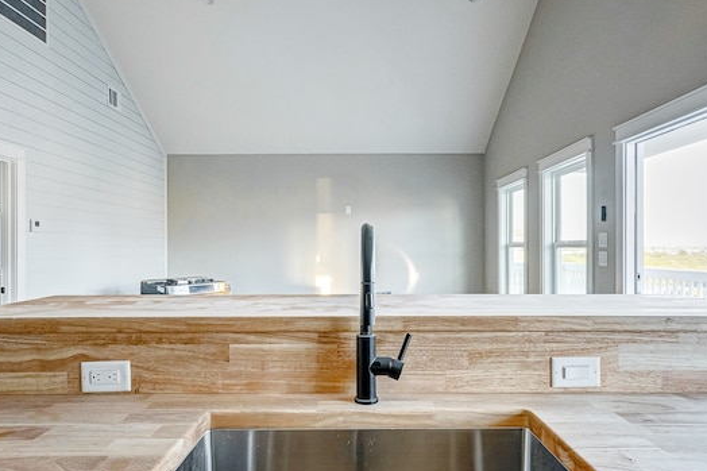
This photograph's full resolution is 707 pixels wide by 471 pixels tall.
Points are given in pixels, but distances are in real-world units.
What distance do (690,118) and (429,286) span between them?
14.5ft

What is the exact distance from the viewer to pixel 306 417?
925 mm

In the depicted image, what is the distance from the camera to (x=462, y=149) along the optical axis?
688cm

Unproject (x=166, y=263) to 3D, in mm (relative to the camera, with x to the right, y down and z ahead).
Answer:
(-2608, 399, 6764)

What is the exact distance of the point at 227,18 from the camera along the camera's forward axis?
4887 millimetres

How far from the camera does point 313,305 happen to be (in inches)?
47.3

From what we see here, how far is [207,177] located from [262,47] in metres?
2.36

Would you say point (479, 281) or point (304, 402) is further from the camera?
point (479, 281)

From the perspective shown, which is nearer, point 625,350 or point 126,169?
point 625,350

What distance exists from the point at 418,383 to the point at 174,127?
616cm

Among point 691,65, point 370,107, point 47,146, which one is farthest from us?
point 370,107

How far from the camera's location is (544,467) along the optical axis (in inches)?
33.8

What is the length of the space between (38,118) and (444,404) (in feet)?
14.1

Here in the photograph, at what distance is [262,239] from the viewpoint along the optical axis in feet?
22.6

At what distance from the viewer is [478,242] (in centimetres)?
693

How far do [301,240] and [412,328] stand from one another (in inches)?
234

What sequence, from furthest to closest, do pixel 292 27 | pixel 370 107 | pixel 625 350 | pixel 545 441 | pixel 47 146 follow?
pixel 370 107 > pixel 292 27 > pixel 47 146 > pixel 625 350 > pixel 545 441

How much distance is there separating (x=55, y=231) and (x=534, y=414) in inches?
175

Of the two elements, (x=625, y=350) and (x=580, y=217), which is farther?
(x=580, y=217)

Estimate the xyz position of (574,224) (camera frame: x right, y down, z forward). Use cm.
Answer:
(194, -9, 431)

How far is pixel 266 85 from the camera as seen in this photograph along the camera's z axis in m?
5.71

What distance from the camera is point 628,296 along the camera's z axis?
1.43 meters

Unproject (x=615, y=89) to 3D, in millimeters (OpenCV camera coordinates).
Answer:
(1844, -1022, 3474)
